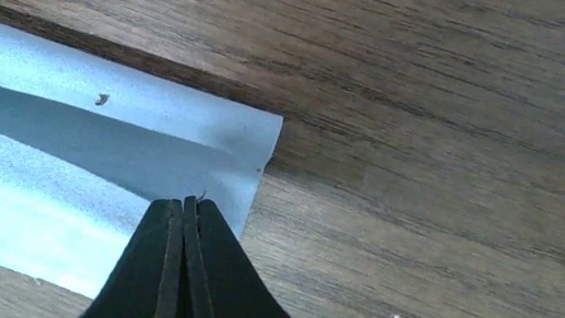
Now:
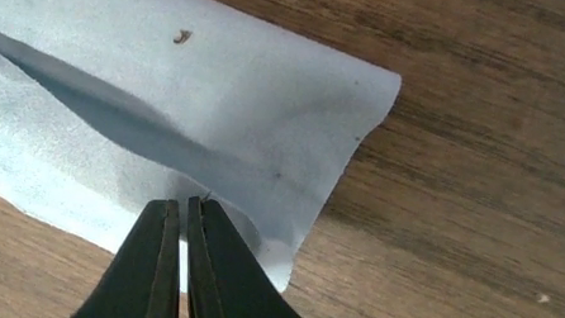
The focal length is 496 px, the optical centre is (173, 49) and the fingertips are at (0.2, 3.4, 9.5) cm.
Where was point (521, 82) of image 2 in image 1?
[358, 144]
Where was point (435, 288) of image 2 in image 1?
[313, 313]
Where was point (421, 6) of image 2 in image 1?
[276, 86]
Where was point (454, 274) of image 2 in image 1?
[326, 301]
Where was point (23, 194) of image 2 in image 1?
out of view
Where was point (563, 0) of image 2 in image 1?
[379, 81]
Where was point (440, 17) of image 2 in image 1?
[291, 94]
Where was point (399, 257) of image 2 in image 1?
[283, 289]
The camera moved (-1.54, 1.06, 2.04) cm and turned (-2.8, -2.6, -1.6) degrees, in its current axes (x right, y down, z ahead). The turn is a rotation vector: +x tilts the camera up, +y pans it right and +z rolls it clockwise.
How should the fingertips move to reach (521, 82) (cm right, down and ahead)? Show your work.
In image 1: (358, 144)
Lens distortion: small
Corrected for the turn = (358, 144) rotated by (2.8, 2.6, 1.6) degrees = (380, 126)
Disparity in x = 380 - 521 = -141 px
Pixels from centre = 380 - 173 = 207 px
Depth = (focal length × move right - pixels from centre × move ahead) / disparity = (496 × (-1.54) - 207 × 2.04) / (-141) = (-763.84 - 422.28) / (-141) = -1186.12 / (-141) = 8.4 cm
Right of the camera = (x - centre x) × depth / focal length = (521 - 173) × 8.4 / 496 = 5.9 cm
Down from the camera = (y - centre y) × depth / focal length = (82 - 49) × 8.4 / 496 = 0.6 cm
Offset = (right, down, depth) - fingertips = (5.9, 0.6, 8.4) - (0.2, 3.4, 9.5) = (5.7, -2.8, -1.1) cm
Between the fingers? no
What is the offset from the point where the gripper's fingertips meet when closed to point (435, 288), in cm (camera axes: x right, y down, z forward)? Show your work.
In image 1: (313, 313)
Lens distortion: small
Corrected for the turn = (313, 313) rotated by (2.8, 2.6, 1.6) degrees = (327, 290)
Disparity in x = 327 - 435 = -108 px
Pixels from centre = 327 - 173 = 154 px
Depth = (focal length × move right - pixels from centre × move ahead) / disparity = (496 × (-1.54) - 154 × 2.04) / (-108) = (-763.84 - 314.16) / (-108) = -1078 / (-108) = 10.0 cm
Right of the camera = (x - centre x) × depth / focal length = (435 - 173) × 10.0 / 496 = 5.3 cm
Down from the camera = (y - centre y) × depth / focal length = (288 - 49) × 10.0 / 496 = 4.8 cm
Offset = (right, down, depth) - fingertips = (5.3, 4.8, 10.0) - (0.2, 3.4, 9.5) = (5.1, 1.4, 0.5) cm
Between the fingers? no
